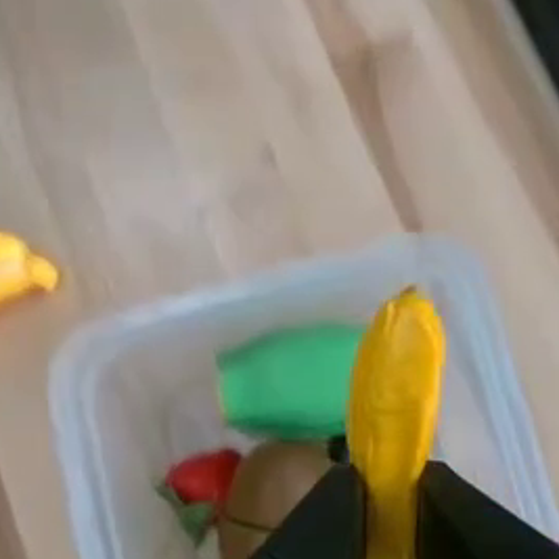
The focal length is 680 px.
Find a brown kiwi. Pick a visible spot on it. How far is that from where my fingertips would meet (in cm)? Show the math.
Where the fingertips would meet: pixel (395, 491), depth ~ 10.9 cm
Brown kiwi: pixel (281, 470), depth ~ 26.4 cm
Forward = object depth - fingertip depth = 26.4 - 10.9 = 15.5 cm
Right of the fingertips ~ -2.9 cm
Down from the fingertips ~ 1.8 cm
Total distance = sqrt(forward**2 + right**2 + down**2) = sqrt(15.5**2 + (-2.9)**2 + 1.8**2) = 15.9 cm
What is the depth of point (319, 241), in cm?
32.7
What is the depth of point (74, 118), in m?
0.34
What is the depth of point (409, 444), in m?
0.10
